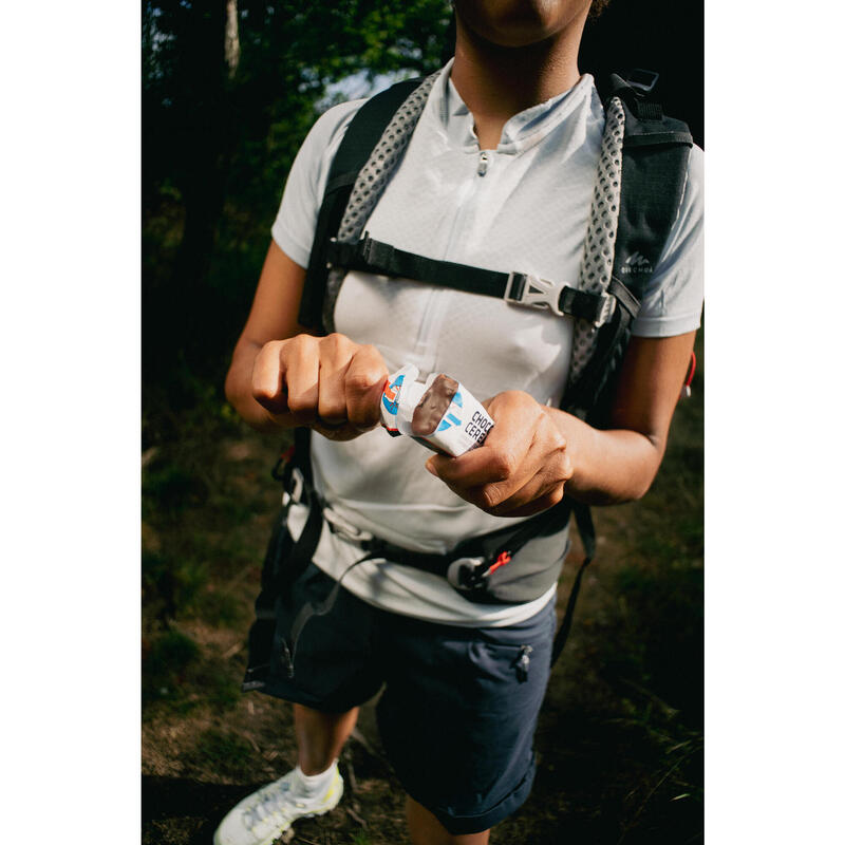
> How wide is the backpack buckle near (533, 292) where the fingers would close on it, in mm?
About 28 mm.
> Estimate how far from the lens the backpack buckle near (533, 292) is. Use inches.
Close to 25.1 in.
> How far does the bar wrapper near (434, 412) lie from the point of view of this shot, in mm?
Estimated at 509 mm.
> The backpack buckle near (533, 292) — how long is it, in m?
I'd say 0.047 m.
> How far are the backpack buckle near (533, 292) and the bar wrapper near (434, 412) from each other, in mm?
Best guess: 189 mm.
